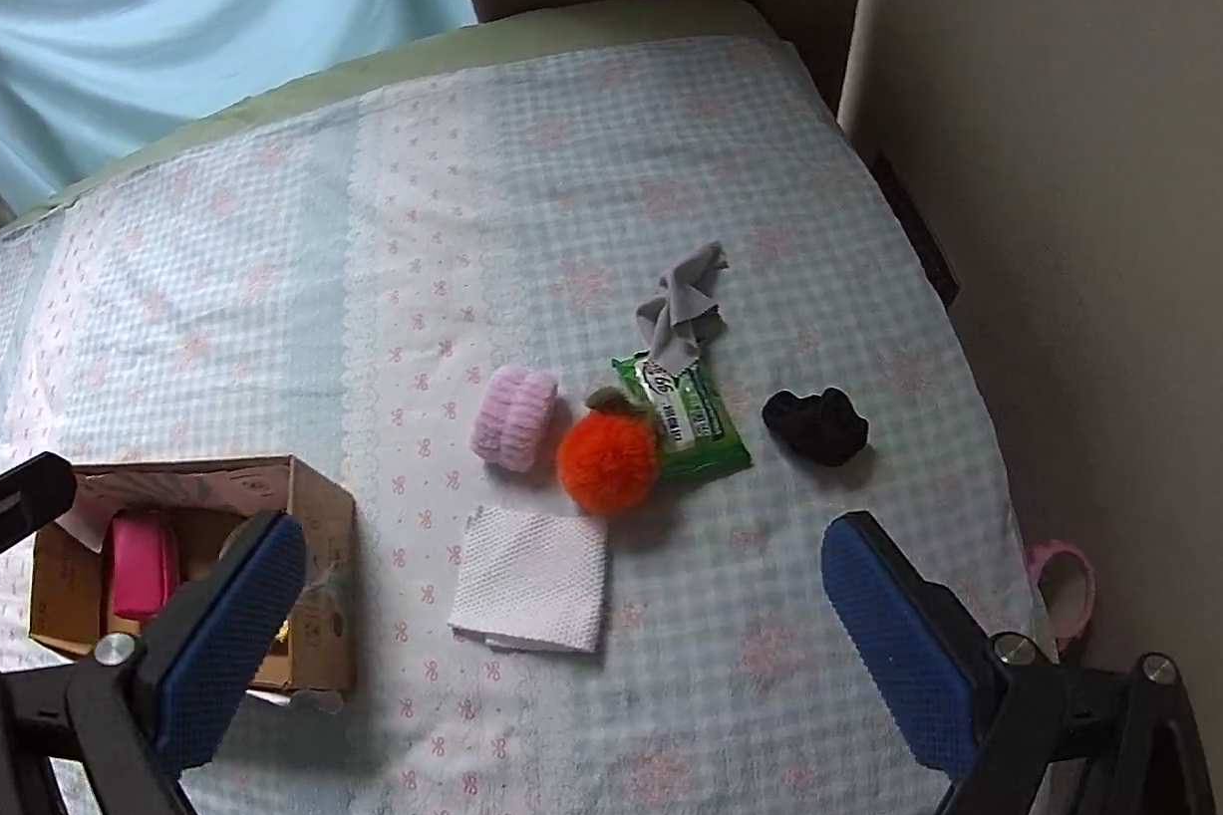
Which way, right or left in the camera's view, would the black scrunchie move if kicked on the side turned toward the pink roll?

Right

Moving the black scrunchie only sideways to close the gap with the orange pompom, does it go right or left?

Left

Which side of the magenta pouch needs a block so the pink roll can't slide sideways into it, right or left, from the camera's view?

Right

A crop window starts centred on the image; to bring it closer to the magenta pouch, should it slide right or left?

Left

